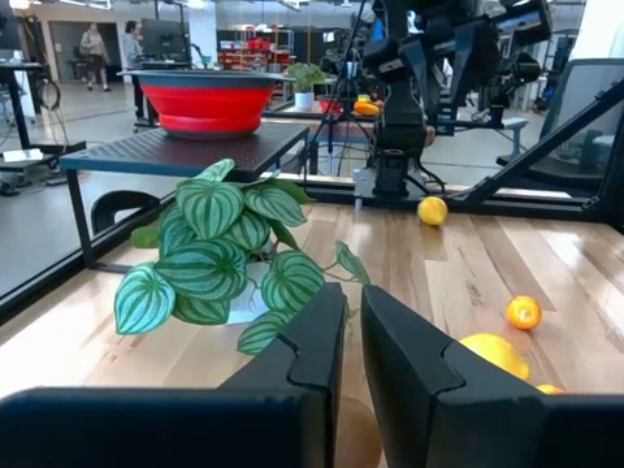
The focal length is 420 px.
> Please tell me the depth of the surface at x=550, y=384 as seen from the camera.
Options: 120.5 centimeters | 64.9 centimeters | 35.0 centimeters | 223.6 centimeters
35.0 centimeters
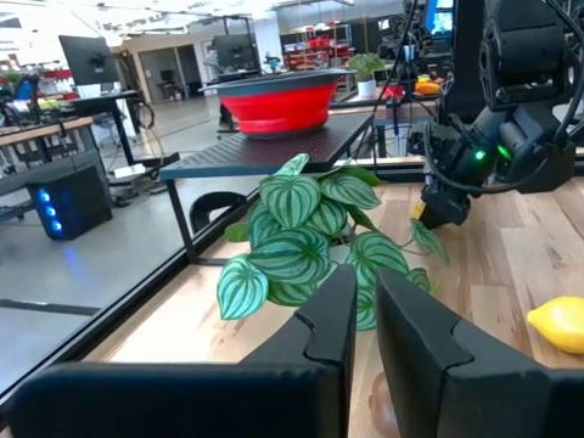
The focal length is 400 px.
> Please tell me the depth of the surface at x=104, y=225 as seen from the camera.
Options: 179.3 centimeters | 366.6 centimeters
366.6 centimeters
